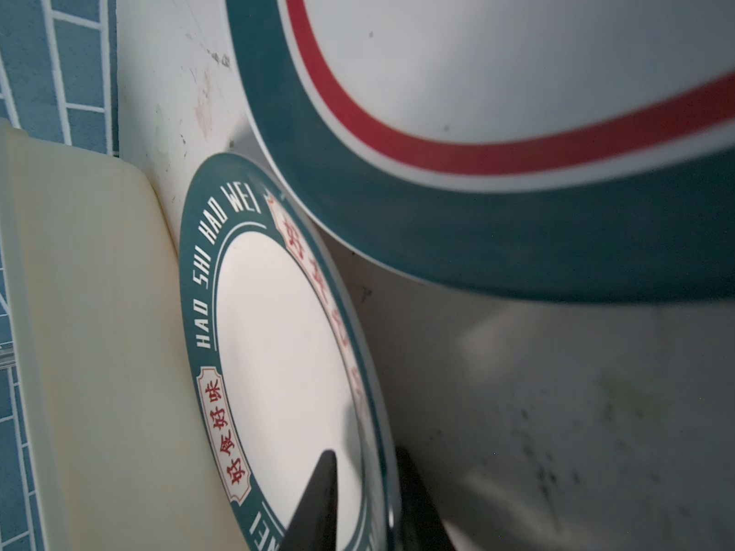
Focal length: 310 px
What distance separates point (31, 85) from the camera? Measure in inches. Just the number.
12.6
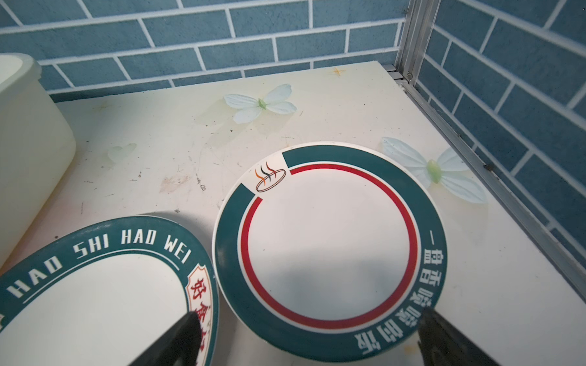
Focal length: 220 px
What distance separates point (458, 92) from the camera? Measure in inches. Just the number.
12.7
